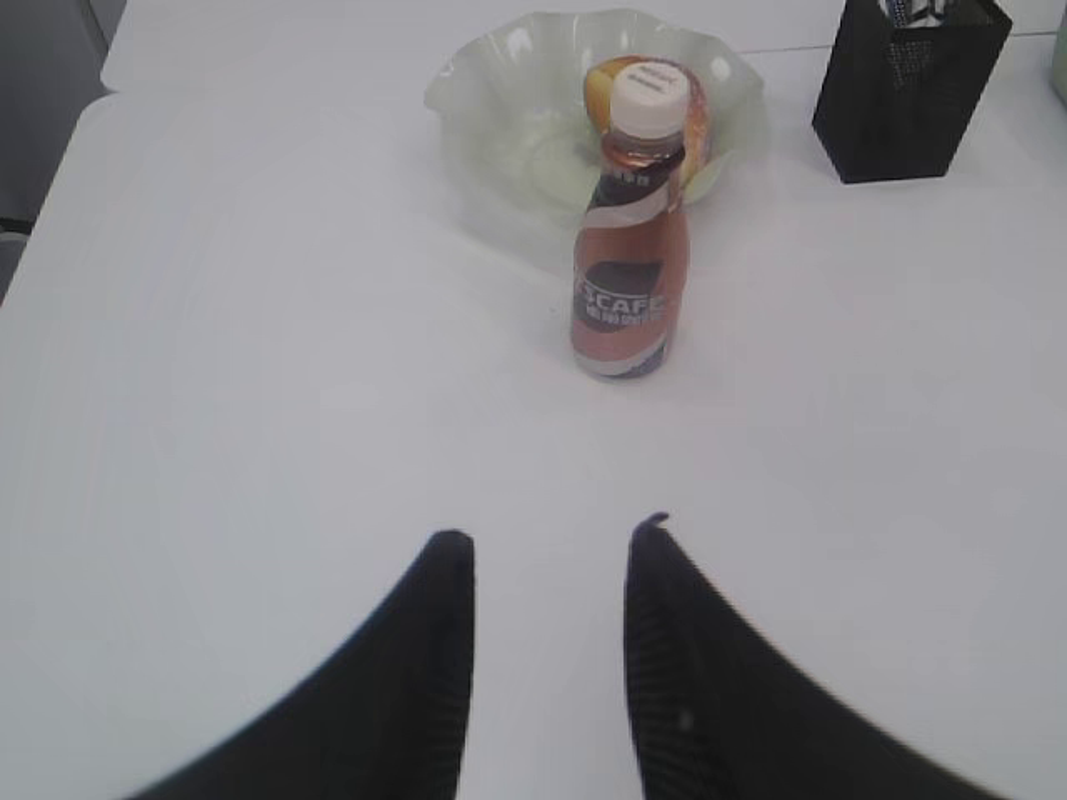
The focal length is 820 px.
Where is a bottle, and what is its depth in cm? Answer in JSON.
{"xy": [631, 249], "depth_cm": 38.3}
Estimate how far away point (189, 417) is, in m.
0.441
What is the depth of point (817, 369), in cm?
45.6
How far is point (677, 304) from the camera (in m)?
0.425
